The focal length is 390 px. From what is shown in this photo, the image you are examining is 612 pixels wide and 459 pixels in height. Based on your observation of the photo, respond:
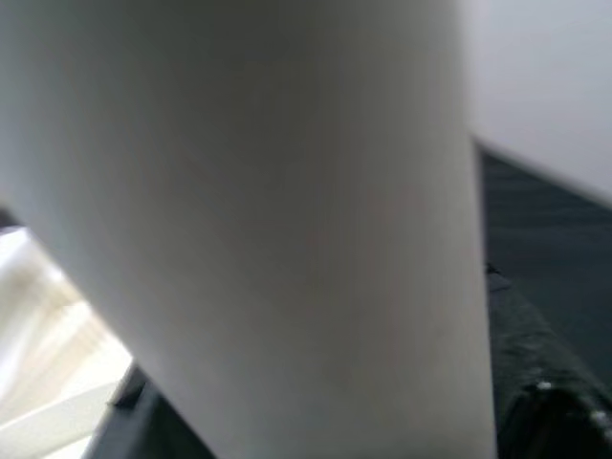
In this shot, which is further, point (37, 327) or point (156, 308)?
point (37, 327)

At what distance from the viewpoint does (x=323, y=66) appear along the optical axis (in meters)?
0.035

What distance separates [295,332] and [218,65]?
0.097 ft

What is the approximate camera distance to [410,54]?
3.8cm

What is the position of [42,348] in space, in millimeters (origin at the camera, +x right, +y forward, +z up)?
(-220, 323, -104)

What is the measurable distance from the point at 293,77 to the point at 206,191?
13mm

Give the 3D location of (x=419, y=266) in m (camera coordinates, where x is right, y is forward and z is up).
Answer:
(0.013, 0.046, -0.005)

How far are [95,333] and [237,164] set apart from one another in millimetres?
348

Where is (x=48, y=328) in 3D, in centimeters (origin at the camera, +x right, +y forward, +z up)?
(-22.8, 34.3, -9.2)

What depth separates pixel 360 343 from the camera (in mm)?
47

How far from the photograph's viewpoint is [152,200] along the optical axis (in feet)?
0.127

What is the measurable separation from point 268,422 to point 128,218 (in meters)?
0.035

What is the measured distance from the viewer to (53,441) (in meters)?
0.247

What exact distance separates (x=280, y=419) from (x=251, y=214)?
3.3cm

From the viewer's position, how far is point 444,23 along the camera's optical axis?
42mm

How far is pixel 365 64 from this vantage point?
36mm

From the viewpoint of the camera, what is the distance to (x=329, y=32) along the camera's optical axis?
1.33 inches

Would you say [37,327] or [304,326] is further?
[37,327]

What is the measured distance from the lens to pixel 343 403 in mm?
53

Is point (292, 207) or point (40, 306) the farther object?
point (40, 306)

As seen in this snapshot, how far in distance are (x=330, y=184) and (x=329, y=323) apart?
0.055ft
